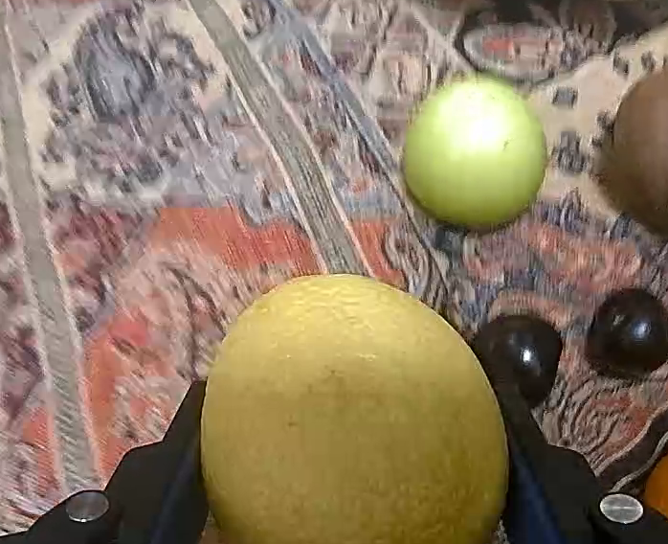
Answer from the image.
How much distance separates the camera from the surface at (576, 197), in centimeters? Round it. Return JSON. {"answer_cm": 20}
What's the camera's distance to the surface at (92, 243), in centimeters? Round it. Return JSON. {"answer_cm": 20}
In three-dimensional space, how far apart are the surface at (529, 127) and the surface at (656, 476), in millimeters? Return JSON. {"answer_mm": 113}
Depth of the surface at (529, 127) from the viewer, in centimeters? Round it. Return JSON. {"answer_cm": 17}
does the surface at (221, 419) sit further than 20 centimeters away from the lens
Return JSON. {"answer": false}
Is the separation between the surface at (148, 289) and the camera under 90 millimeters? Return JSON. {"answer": false}
